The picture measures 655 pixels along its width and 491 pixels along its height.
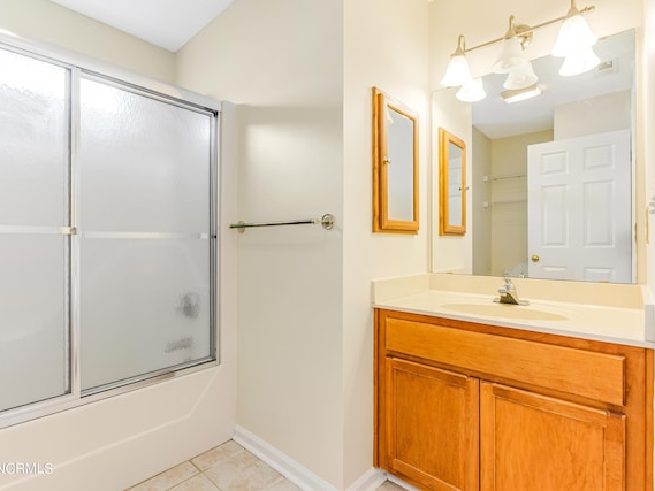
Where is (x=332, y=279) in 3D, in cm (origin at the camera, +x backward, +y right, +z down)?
(-148, 2, 15)

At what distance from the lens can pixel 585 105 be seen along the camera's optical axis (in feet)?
5.21

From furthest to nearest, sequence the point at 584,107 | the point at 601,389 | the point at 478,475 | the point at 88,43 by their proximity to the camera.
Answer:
the point at 88,43 > the point at 584,107 > the point at 478,475 > the point at 601,389

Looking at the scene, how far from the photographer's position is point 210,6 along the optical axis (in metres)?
2.04

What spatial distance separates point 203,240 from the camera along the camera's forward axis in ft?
6.19

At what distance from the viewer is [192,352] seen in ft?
6.01

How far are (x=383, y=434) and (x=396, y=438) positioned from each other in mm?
63

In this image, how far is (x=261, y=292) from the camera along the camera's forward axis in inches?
71.4

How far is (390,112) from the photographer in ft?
5.52

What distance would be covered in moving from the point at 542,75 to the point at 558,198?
606 millimetres

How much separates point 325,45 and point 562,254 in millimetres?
1458

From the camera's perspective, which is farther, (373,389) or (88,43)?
(88,43)

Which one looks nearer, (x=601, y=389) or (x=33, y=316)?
(x=601, y=389)

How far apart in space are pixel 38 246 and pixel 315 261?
1.13m

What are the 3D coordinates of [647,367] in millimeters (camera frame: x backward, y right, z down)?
(-1020, 929, 355)

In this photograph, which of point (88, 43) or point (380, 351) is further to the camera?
point (88, 43)

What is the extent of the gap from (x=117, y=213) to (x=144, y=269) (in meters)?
0.29

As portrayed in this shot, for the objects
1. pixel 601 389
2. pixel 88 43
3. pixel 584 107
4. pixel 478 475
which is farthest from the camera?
pixel 88 43

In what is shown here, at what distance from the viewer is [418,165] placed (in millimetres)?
1897

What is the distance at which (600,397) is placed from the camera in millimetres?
1082

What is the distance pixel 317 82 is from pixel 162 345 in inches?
58.8

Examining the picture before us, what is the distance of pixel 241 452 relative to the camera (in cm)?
180

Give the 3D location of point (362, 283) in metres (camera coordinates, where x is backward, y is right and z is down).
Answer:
(-1.54, 0.15, 0.17)
